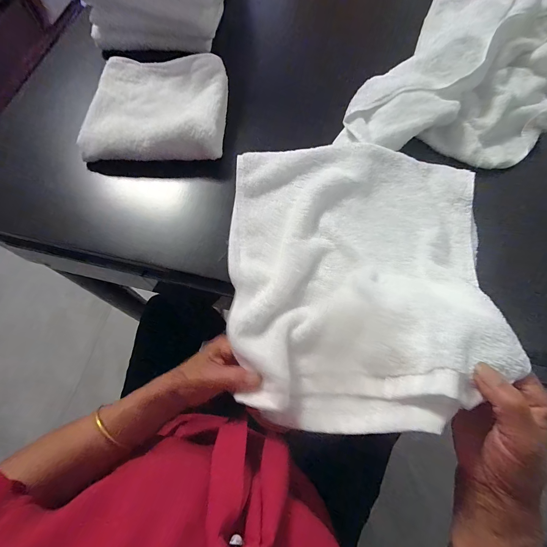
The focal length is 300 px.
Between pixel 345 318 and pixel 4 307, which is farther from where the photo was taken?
pixel 4 307

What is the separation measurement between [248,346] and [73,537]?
0.601 feet

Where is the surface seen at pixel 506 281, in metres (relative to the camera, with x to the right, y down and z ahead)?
(0.437, 0.015, 0.561)

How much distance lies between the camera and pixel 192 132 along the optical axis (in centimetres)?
39.0

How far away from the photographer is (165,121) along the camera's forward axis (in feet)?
1.320

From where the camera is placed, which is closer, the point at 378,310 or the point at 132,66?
the point at 378,310

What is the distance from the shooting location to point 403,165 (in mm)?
402

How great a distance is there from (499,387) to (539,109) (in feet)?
1.426

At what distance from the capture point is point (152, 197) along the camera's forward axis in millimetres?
639

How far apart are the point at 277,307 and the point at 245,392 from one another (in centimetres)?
9.4

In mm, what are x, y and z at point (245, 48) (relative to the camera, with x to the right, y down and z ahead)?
(-72, -593, 788)

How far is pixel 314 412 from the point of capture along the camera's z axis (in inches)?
12.13

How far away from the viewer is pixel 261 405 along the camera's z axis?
30.4cm

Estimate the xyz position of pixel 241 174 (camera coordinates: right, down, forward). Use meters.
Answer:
(-0.043, -0.131, 0.396)

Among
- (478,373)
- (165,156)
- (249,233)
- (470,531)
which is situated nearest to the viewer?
(478,373)

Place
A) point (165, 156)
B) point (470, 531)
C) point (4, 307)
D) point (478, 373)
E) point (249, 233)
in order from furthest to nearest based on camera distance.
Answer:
point (4, 307) → point (165, 156) → point (249, 233) → point (470, 531) → point (478, 373)

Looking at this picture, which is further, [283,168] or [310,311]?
[283,168]

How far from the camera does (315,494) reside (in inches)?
17.39

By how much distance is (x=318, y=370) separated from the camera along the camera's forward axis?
0.317 meters

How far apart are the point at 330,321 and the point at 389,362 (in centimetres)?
6.8

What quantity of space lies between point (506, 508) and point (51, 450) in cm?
40.7

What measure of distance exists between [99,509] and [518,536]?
0.984 feet

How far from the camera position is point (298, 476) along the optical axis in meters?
0.451
